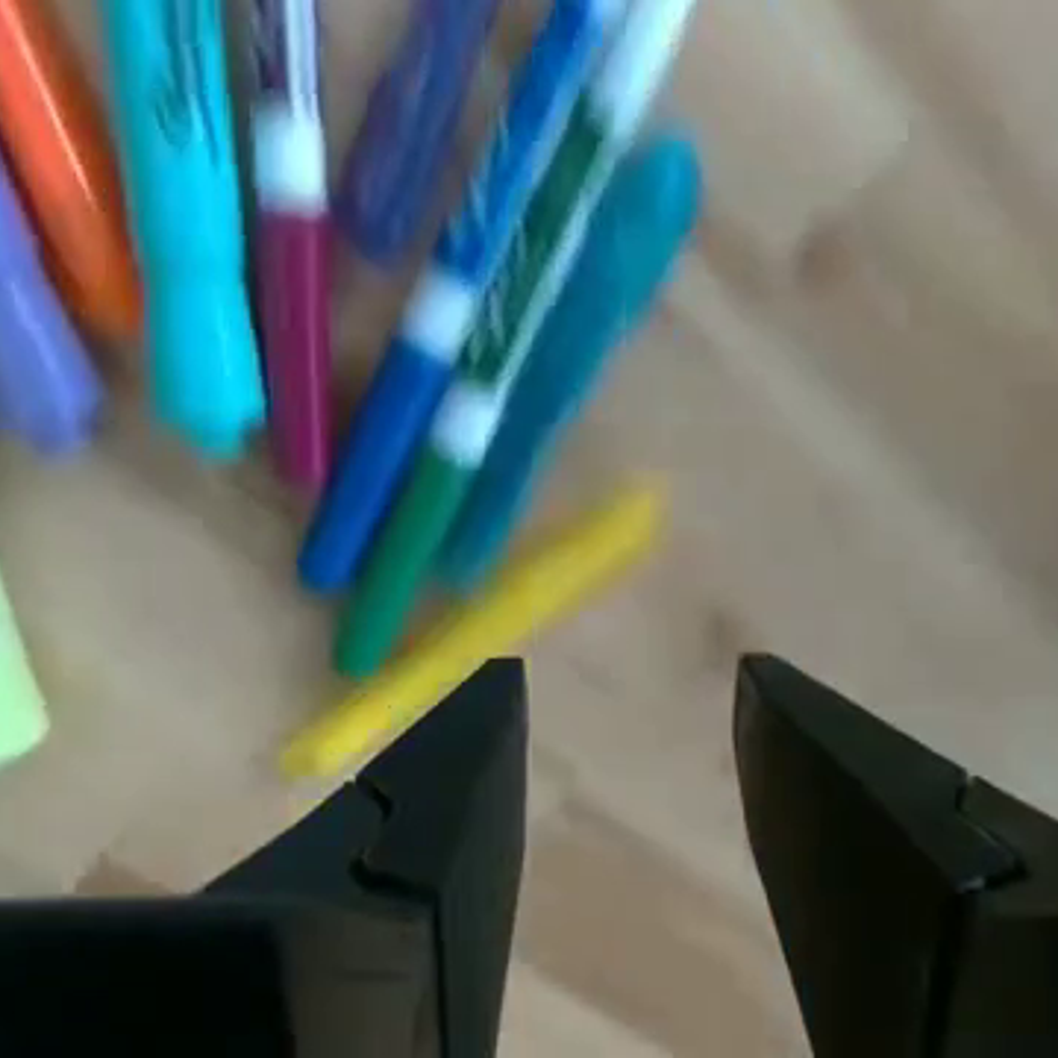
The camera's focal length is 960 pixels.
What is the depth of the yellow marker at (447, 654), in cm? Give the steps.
Real size ~ 9.0 cm
Endpoints: (284, 769), (662, 504)
Size in the image = sqrt((662 - 284)**2 + (769 - 504)**2) = 462 px
Depth = focal length * real size / size in the image = 960 * 9.0 / 462 = 18.7 cm
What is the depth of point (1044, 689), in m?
0.212
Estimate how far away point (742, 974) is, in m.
0.225
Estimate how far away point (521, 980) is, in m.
0.217
